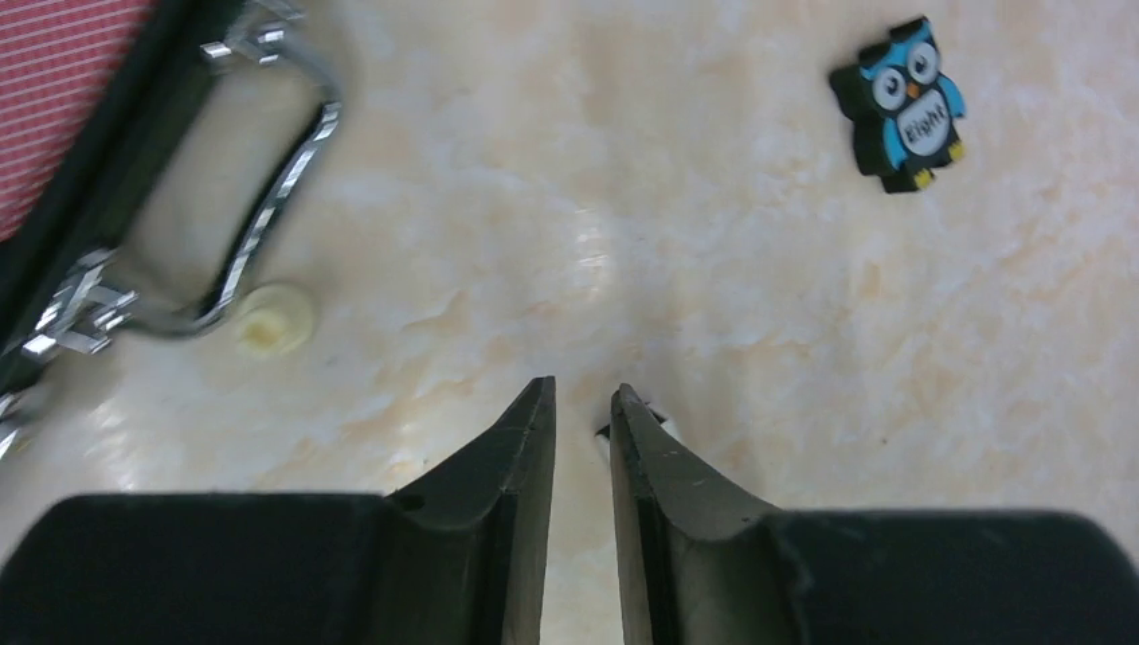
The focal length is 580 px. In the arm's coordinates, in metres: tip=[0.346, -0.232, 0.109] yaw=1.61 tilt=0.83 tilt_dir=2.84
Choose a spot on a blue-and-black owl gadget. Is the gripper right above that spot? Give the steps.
Blue-and-black owl gadget: pixel (899, 100)
Spot straight below the gripper: (500, 347)
Error right in the picture ≈ 0.181 m
Error up in the picture ≈ 0.109 m
Picture right, in the arm's axes = (cos(yaw), sin(yaw)) = (cos(1.61), sin(1.61)) = (-0.039, 0.999)
Picture up, in the arm's axes = (-sin(yaw), cos(yaw)) = (-0.999, -0.039)
Move = error right × picture right + error up × picture up = 0.181 × (-0.039, 0.999) + 0.109 × (-0.999, -0.039) = (-0.116, 0.177) m
New position = tip + move = (0.346, -0.232) + (-0.116, 0.177) = (0.230, -0.055) m
Distance to move = √((-0.116)² + 0.177²) = 0.212 m
Lined up (within 0.02 m)? 0.212 ≥ 0.02, so no
